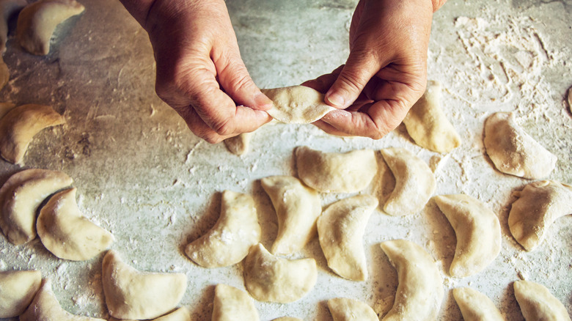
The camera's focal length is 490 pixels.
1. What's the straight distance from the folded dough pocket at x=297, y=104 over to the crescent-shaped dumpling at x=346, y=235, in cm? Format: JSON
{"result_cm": 13.4}
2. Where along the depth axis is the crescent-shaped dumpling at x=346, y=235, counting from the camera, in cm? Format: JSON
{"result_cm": 46.5}
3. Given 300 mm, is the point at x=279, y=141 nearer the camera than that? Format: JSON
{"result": false}
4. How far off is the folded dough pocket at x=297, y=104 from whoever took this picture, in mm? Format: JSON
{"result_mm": 427}
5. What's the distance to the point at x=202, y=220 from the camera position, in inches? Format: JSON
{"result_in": 19.3}
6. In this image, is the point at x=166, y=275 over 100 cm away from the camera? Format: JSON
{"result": false}
